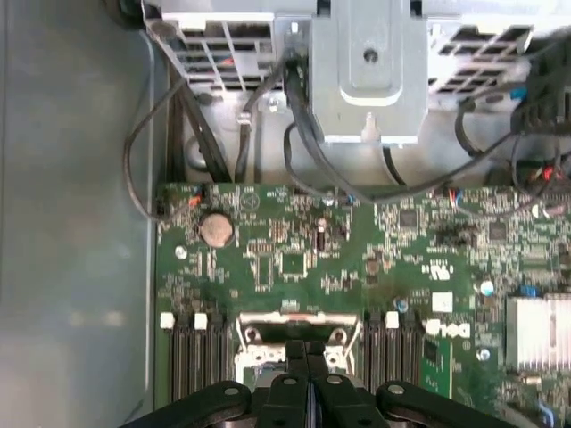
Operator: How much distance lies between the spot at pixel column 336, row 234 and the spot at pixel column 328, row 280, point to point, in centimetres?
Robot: Approx. 3.0 cm
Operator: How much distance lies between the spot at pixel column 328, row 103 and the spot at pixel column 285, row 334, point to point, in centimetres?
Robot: Approx. 14.7 cm
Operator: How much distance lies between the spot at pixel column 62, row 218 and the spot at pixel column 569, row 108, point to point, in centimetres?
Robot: Approx. 21.8 cm
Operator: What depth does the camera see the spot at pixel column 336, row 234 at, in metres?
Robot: Approx. 0.226 m
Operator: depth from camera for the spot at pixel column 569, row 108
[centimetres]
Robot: Approx. 15.3 cm
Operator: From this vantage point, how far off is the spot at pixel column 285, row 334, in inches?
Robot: Approx. 8.9 in
